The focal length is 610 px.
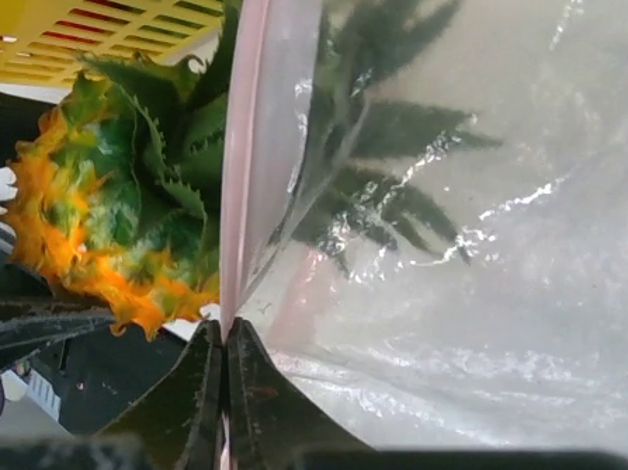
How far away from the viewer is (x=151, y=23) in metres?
0.367

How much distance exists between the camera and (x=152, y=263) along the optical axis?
194 mm

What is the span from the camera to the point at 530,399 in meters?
0.275

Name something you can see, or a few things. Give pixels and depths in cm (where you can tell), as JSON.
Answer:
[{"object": "zip-top bag", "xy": [548, 195], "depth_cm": 25.7}, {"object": "pink zipper", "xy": [242, 155]}]

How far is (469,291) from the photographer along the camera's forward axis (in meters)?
0.263

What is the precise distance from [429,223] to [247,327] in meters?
0.136

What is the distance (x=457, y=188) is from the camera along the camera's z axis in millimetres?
251

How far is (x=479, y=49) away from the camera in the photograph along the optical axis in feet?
0.786

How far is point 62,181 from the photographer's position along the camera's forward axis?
0.187 meters

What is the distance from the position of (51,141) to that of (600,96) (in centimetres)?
20.6

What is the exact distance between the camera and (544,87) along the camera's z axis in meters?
0.249

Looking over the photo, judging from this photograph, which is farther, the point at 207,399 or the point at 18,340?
the point at 18,340

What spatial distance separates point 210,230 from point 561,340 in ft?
0.523

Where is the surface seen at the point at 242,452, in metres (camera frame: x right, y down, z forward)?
(-0.009, 0.026, 0.070)

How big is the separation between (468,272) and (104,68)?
164 millimetres

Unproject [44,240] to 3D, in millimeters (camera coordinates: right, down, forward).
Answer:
(-93, 2, 200)

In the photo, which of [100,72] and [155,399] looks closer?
[155,399]

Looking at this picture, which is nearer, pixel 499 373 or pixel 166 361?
pixel 499 373
